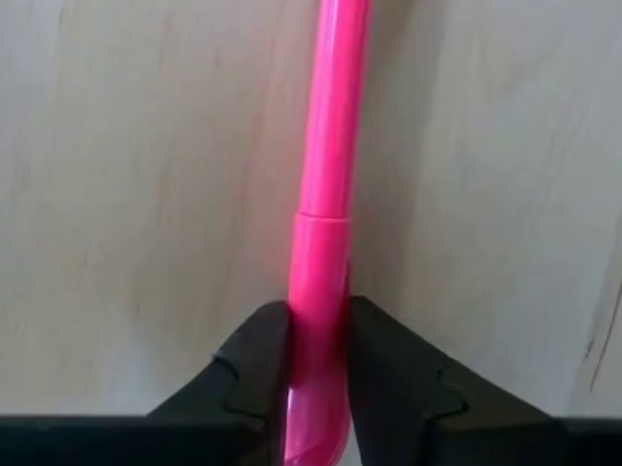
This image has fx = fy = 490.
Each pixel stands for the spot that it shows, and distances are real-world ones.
I'd like to know the distance between the spot at [224, 367] and the spot at [136, 383]. Reply in plain English. Answer: The distance of the spot at [224, 367] from the spot at [136, 383] is about 4 cm.
Work out how far the spot at [218, 395] is from the camera's viewpoint. Reply in plain English. Answer: The z-distance from the camera to the spot at [218, 395] is 6 cm.
What's the camera's distance to the spot at [136, 383]? Reply in plain English. Answer: By my estimate, the spot at [136, 383] is 10 cm from the camera.
What depth does the camera see the spot at [480, 287] at? Reply in plain English. Answer: Looking through the camera, the spot at [480, 287] is about 11 cm away.
If I'm looking through this camera, how far away is the spot at [2, 223]? Reply in plain English. Answer: The range from the camera to the spot at [2, 223] is 9 cm.
How much more depth does the spot at [144, 272] have than the spot at [224, 367]? Reply in plain English. Answer: How much farther the spot at [144, 272] is than the spot at [224, 367] from the camera: 3 cm.
From this vantage point, how far off is the spot at [449, 352]? Reply in plain English. Answer: The image puts the spot at [449, 352] at a depth of 11 cm.
